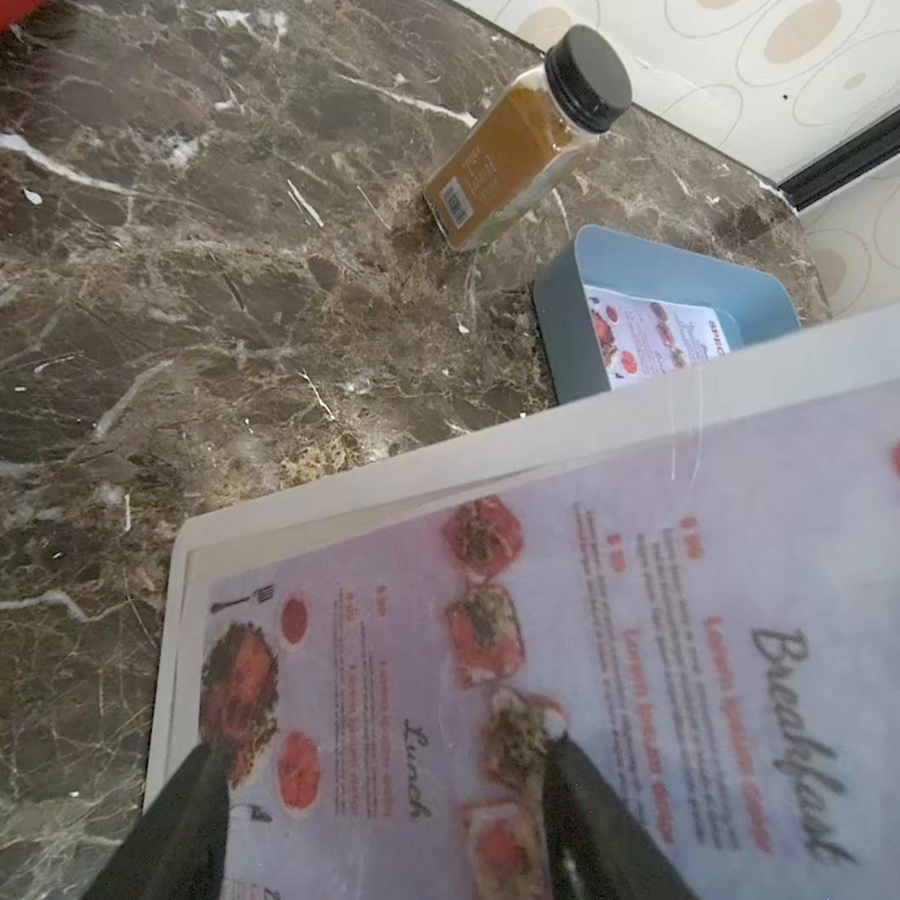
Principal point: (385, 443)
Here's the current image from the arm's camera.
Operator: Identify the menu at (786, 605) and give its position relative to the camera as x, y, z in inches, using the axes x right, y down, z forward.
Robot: (2.2, 0.8, 3.1)
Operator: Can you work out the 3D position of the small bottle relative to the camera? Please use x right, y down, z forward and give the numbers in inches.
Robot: (3.0, -5.5, 10.4)
